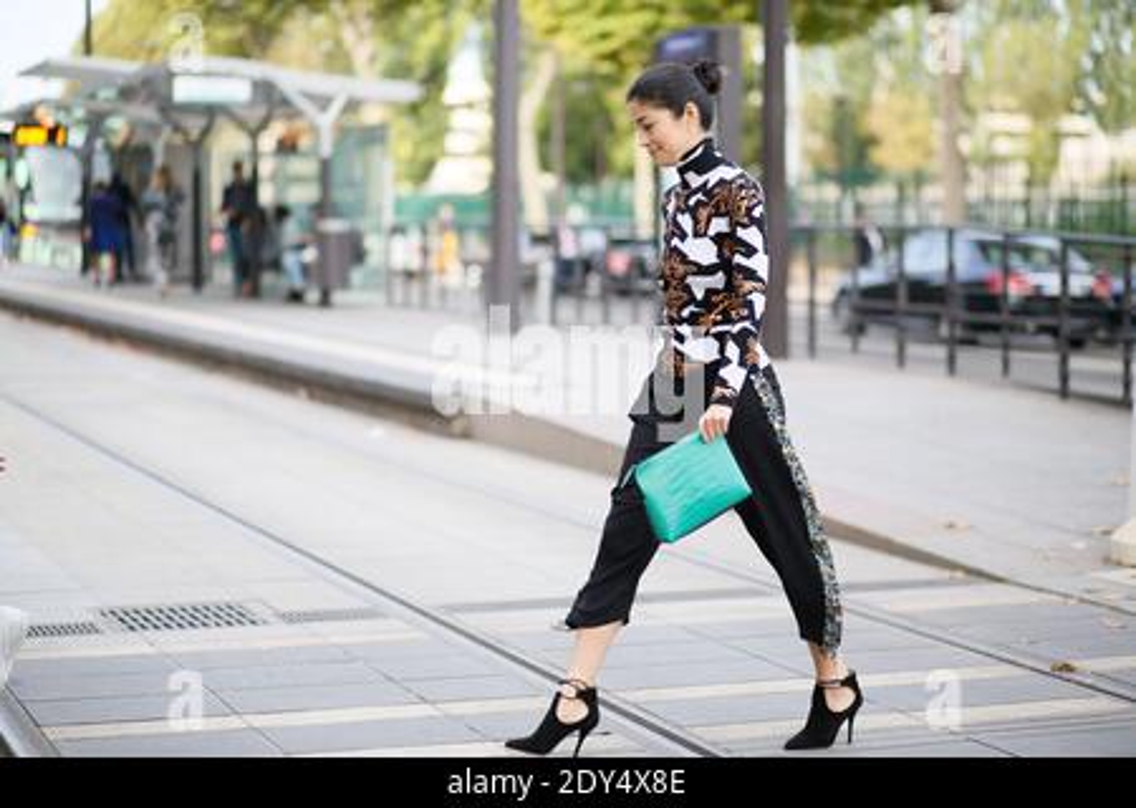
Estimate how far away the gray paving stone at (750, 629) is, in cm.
1120.3
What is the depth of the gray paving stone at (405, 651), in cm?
1054.6
